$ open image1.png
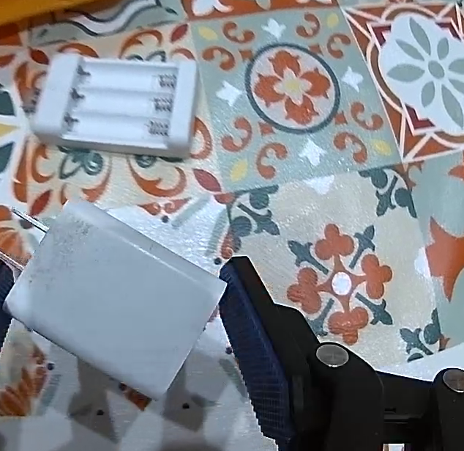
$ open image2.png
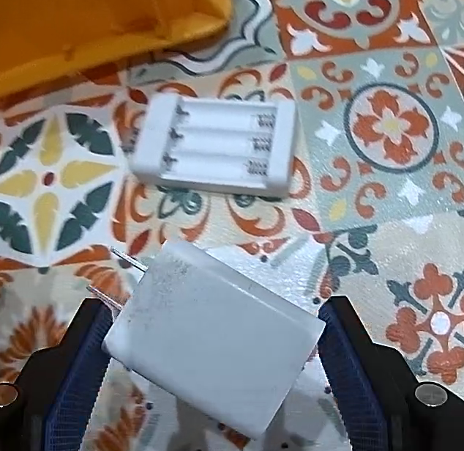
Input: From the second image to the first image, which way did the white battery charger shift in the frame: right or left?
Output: left
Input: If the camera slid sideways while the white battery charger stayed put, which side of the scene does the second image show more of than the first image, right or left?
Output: left
